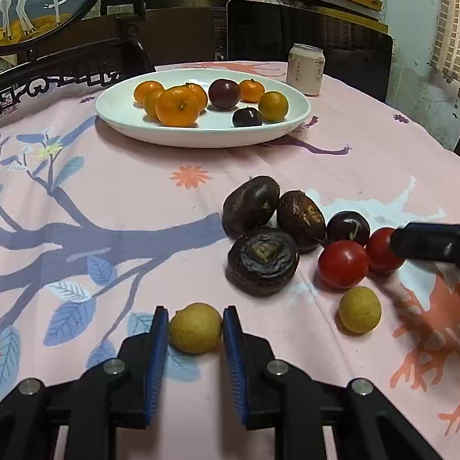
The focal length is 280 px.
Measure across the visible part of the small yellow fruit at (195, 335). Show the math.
True size ≈ 2.6 cm
Endpoints: (195, 302), (195, 355)
Size in the image = 355 − 302 = 53 px
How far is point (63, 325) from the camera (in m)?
0.139
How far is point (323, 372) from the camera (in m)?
0.121
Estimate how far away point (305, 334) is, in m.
0.137
